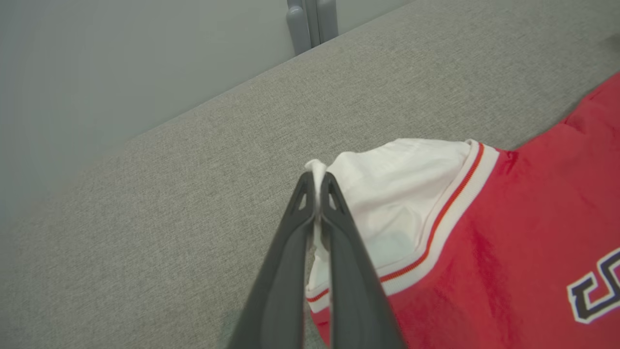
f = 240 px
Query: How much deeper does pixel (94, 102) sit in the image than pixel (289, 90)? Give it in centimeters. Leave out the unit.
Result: 21
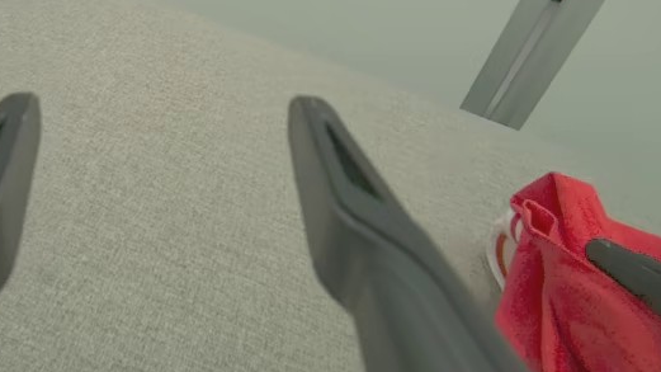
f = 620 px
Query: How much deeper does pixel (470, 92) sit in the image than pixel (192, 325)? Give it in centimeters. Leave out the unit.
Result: 61
